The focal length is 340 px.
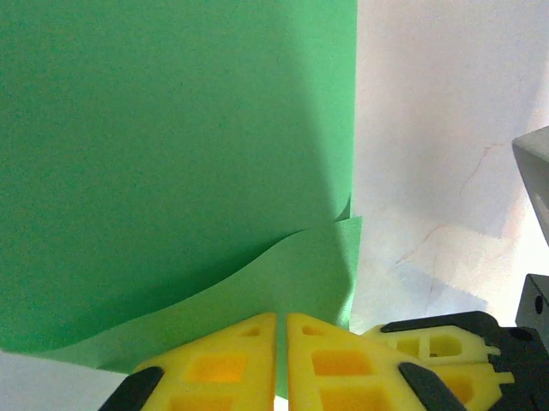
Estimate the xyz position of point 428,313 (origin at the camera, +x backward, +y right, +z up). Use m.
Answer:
(-0.179, 0.082, -0.058)

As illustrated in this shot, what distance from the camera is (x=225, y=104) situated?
0.078 metres

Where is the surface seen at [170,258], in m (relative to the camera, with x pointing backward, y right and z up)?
(-0.079, -0.025, -0.012)

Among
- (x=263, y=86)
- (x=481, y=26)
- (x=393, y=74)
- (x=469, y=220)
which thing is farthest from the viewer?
(x=469, y=220)

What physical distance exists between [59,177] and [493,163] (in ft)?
0.661

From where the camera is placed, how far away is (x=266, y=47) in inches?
3.20

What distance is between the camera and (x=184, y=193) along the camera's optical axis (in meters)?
0.078

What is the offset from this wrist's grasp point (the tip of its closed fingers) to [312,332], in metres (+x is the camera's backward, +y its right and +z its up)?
(0.014, 0.007, 0.005)

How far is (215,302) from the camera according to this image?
8.2cm

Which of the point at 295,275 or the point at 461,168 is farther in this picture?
the point at 461,168

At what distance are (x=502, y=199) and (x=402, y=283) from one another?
0.342ft

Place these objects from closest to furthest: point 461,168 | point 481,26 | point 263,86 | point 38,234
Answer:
1. point 38,234
2. point 263,86
3. point 481,26
4. point 461,168

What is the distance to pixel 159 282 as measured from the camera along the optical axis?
7.8 centimetres

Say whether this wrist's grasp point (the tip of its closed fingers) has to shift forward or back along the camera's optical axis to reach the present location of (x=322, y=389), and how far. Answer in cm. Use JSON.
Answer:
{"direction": "back", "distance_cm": 3.7}

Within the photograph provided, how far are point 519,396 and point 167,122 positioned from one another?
0.357ft

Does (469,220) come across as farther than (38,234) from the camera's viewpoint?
Yes

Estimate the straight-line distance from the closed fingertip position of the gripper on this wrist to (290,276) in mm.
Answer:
15

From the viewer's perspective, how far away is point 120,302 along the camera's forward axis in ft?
0.241

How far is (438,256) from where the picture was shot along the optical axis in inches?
6.69

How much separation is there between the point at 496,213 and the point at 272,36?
0.190m

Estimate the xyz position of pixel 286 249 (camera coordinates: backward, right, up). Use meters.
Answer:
(-0.099, 0.003, -0.013)

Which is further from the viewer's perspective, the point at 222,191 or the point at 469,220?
the point at 469,220

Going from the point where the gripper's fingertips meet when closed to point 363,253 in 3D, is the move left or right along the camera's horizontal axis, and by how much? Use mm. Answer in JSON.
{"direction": "right", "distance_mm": 32}

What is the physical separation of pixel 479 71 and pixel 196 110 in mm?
137

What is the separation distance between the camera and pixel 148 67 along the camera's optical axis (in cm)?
6.6

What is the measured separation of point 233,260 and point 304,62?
56mm

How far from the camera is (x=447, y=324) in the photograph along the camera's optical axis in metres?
0.118
